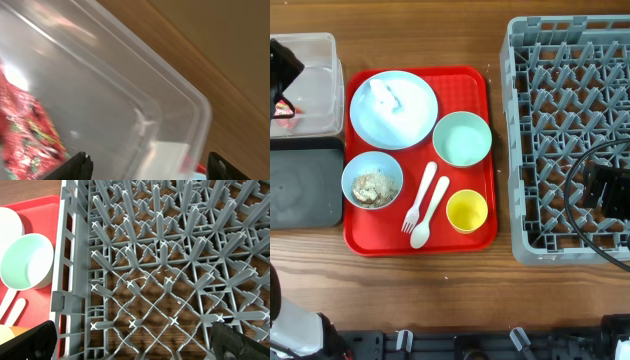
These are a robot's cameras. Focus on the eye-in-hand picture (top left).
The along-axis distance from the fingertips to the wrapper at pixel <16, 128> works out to 4.0 inches.
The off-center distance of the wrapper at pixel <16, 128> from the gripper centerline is 5.6 inches to the left.
